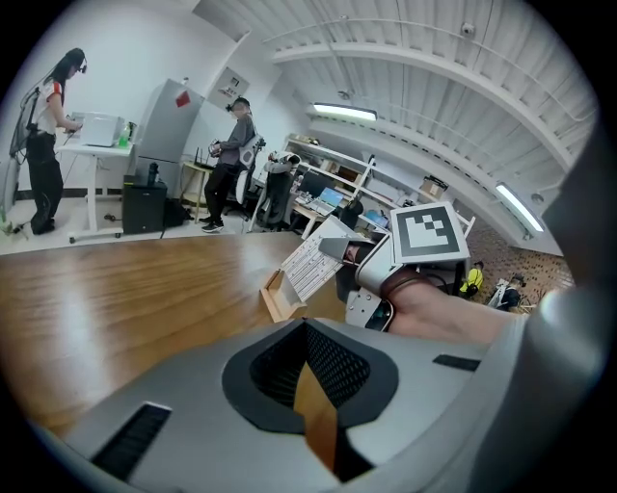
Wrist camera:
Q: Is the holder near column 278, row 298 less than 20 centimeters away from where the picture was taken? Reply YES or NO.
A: NO
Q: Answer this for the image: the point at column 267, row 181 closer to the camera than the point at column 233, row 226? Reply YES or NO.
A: YES
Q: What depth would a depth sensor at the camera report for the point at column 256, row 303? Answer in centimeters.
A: approx. 26.9 centimeters
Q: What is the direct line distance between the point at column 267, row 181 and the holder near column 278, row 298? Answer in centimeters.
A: approx. 178.5 centimeters
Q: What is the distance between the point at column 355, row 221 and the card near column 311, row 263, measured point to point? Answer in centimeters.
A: approx. 163.1 centimeters
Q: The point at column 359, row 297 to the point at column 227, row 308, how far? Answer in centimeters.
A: approx. 21.9 centimeters
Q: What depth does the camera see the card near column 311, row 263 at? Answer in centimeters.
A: approx. 24.3 centimeters
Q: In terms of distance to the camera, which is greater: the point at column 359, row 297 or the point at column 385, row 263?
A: the point at column 359, row 297
